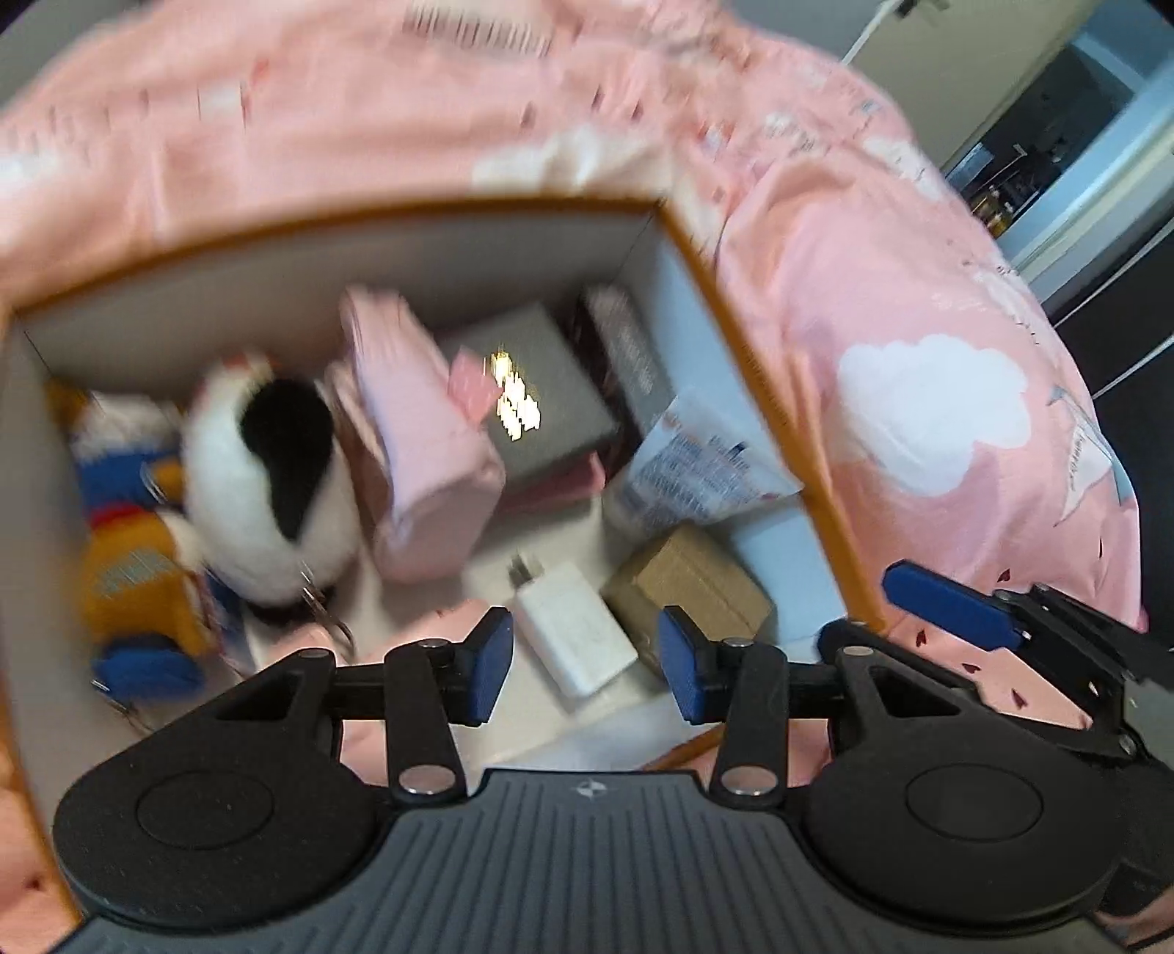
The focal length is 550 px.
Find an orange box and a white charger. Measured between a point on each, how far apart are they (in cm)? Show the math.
Orange box: pixel (781, 422), depth ≈ 21.6 cm
White charger: pixel (577, 635), depth ≈ 23.2 cm
Difference in the image plane ≈ 12.4 cm
Depth difference = 23.2 - 21.6 = 1.6 cm
Total distance = √(difference in the image plane² + depth difference²) = √(12.4² + 1.6²) = 12.5 cm
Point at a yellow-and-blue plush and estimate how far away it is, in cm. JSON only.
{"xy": [125, 558], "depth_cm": 14.9}
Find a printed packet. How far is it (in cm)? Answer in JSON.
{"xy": [698, 470], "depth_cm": 22.5}
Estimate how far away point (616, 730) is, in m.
0.239
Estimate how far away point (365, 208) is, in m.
0.178
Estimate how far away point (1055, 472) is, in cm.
26.3
